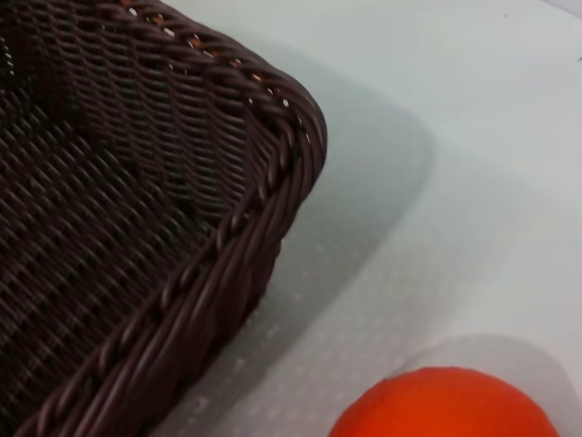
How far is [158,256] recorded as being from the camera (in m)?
0.329

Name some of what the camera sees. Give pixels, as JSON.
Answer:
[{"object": "orange", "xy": [444, 420]}]

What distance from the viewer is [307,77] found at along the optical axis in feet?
1.302

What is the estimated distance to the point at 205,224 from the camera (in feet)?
1.109

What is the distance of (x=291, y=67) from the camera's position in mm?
403
